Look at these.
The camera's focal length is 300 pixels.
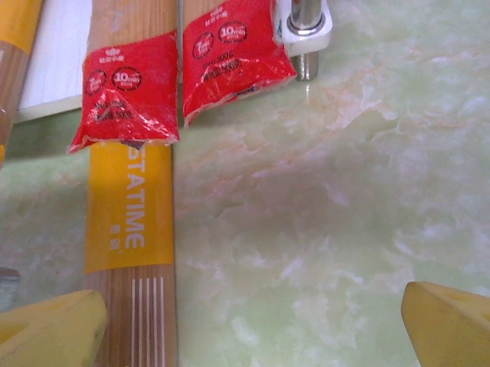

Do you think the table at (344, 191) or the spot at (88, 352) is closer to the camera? the spot at (88, 352)
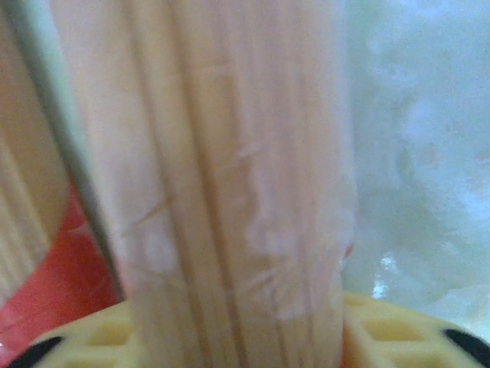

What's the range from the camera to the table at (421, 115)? 7.9 centimeters
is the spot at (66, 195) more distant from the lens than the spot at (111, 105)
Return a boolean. true
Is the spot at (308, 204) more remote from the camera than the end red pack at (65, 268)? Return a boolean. false
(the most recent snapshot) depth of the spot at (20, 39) 8.2 centimeters
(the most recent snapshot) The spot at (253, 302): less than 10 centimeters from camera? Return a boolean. true
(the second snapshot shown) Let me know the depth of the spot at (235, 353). 6.3 centimeters
